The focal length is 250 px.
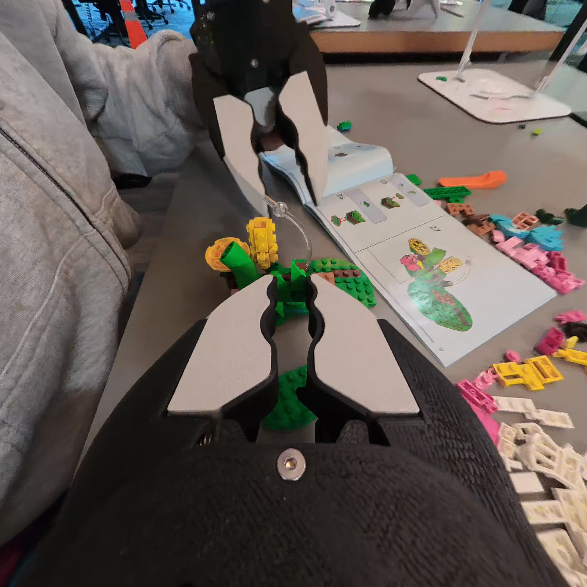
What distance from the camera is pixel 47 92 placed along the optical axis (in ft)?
0.58

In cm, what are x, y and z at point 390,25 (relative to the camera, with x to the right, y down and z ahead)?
(21.2, -58.2, 53.5)

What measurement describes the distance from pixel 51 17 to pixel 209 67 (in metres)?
0.16

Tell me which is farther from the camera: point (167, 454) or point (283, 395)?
point (283, 395)

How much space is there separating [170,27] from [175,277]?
5.58m

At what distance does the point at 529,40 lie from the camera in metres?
0.53

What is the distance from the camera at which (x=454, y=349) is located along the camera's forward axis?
172mm

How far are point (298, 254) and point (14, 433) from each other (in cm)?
20.8

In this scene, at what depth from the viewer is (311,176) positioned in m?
0.19

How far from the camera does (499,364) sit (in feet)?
0.54

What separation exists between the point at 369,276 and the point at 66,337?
8.69 inches

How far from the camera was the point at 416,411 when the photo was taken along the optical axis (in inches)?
2.50

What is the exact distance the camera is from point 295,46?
0.18 meters

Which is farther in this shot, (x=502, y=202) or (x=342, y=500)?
(x=502, y=202)

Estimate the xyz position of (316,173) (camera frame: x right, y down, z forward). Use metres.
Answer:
(0.018, -0.091, 0.188)

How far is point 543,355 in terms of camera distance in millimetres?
171

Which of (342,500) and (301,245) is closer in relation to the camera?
(342,500)
